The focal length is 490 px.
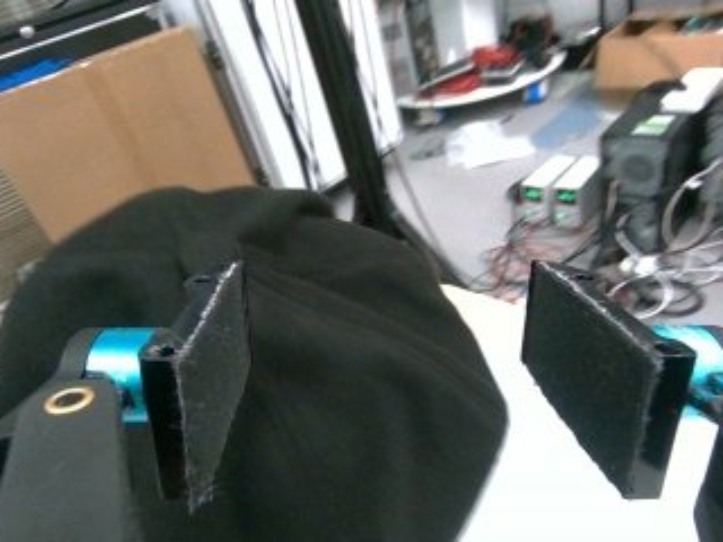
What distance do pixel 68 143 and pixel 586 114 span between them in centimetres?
221.3

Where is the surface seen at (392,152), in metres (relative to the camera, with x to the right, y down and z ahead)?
(0.158, -0.629, 2.614)

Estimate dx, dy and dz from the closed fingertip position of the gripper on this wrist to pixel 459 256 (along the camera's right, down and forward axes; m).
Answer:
(0.334, -0.057, 1.607)

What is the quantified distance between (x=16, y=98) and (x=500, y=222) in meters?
1.61

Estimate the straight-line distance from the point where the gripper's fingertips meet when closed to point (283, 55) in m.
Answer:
1.14

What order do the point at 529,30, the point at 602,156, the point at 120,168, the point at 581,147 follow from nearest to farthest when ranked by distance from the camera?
the point at 602,156, the point at 120,168, the point at 581,147, the point at 529,30

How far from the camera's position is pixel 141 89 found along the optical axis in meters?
1.54

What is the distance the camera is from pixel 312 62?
1208mm

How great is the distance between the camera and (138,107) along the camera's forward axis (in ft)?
5.10

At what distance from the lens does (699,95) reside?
52.35 inches

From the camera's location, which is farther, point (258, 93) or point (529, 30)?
point (529, 30)

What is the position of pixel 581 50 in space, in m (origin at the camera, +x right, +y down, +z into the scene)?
(1.221, -1.226, 2.776)

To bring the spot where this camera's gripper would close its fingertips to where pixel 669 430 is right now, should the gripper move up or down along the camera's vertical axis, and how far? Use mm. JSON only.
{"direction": "down", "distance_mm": 18}

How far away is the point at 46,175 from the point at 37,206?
0.10 metres

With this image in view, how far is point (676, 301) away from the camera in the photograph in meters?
1.29

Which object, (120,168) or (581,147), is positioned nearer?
(120,168)

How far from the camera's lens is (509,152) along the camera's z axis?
88.84 inches

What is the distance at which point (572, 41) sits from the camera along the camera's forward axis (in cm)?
281.2

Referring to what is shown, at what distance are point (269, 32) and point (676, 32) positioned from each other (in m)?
1.89

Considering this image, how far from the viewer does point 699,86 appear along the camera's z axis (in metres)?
1.36

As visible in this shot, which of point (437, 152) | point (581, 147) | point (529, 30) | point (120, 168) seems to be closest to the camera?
point (120, 168)

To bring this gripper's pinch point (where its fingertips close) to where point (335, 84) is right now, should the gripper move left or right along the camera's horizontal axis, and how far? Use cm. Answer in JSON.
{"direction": "left", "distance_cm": 6.8}

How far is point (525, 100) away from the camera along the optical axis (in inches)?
107.49

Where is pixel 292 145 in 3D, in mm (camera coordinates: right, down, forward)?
(-164, -297, 1155)

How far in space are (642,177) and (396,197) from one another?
105.3 cm

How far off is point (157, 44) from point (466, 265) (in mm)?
1240
